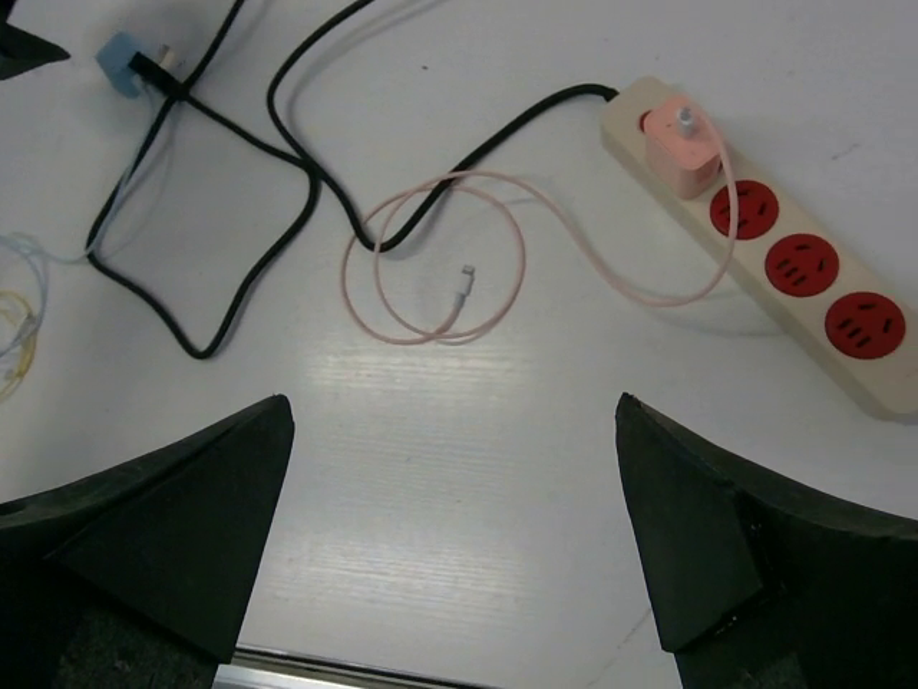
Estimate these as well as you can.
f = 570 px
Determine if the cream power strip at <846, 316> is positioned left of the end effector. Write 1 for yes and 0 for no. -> 0
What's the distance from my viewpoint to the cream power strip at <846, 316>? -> 29.9 centimetres
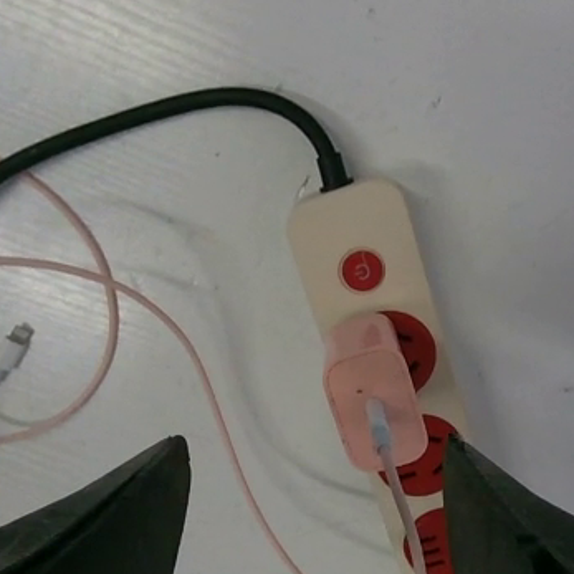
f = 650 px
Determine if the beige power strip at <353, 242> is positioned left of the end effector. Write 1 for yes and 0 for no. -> 0
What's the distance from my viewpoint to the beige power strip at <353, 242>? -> 24.0 centimetres
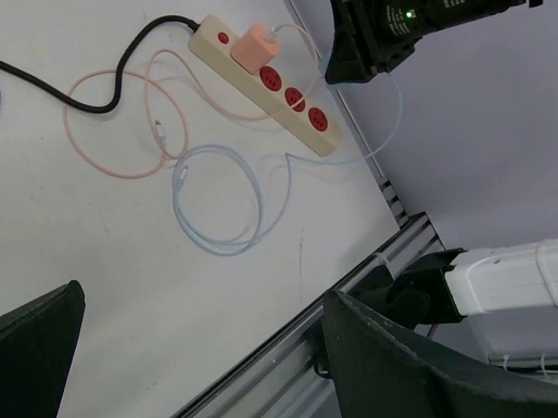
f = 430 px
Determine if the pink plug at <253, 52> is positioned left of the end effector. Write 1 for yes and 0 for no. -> 0
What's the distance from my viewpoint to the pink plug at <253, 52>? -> 50.4 centimetres
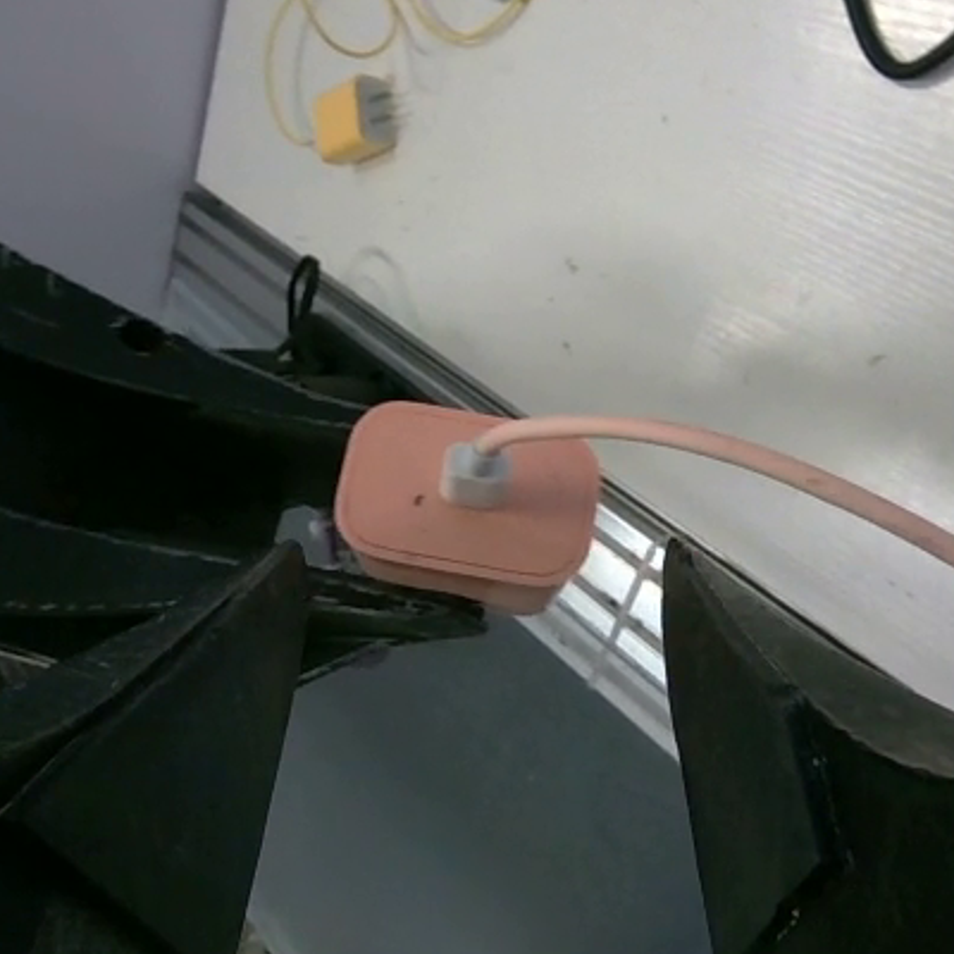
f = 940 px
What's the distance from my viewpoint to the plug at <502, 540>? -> 15.6 centimetres
